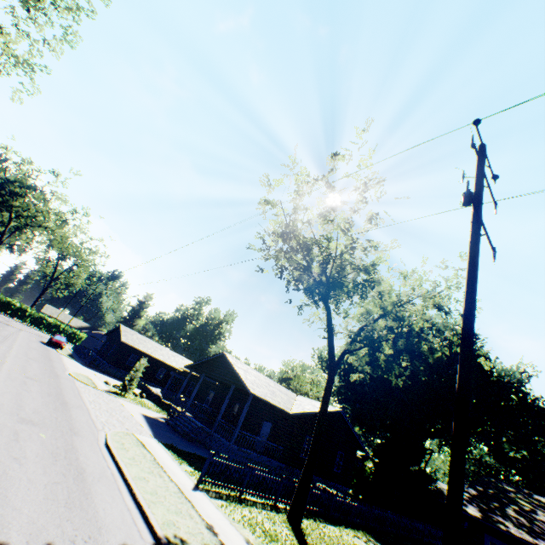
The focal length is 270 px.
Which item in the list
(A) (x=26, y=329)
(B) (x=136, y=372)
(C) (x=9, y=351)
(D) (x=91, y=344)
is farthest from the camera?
(D) (x=91, y=344)

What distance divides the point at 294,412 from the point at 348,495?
1863 cm

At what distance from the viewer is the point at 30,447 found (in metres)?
8.05

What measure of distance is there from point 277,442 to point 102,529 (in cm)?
1788

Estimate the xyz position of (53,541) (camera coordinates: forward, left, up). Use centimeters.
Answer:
(507, 408, -500)

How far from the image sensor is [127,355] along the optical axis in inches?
1575

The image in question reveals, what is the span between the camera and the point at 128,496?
7.99 metres

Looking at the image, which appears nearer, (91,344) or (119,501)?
(119,501)

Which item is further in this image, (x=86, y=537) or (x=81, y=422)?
(x=81, y=422)

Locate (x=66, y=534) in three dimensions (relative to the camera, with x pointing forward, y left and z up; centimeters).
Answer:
(540, 407, -519)

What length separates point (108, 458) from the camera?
9.95 m

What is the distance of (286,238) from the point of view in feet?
65.0

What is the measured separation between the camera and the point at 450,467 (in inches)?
167

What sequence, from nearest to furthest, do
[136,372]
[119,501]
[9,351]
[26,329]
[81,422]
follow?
[119,501] → [81,422] → [9,351] → [136,372] → [26,329]

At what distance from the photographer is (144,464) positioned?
34.8ft

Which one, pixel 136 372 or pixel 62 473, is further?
pixel 136 372

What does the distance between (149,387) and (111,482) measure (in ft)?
85.0

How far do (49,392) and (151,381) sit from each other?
2961 cm

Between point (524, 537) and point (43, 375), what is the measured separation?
2623 cm

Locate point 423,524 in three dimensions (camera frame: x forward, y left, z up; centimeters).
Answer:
(2419, -1342, -2234)

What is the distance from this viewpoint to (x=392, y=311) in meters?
18.2

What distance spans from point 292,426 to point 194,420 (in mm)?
7782

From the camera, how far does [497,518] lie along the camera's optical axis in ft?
38.3
